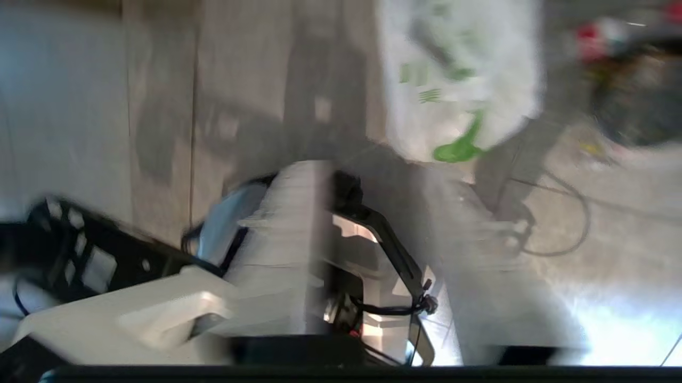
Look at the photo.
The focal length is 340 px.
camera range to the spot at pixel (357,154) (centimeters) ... 80.9
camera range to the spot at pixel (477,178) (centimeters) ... 71.6
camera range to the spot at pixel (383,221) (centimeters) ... 66.4
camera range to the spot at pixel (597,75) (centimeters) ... 59.9
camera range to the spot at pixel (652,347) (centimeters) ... 65.7
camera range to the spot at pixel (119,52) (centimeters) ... 102.9
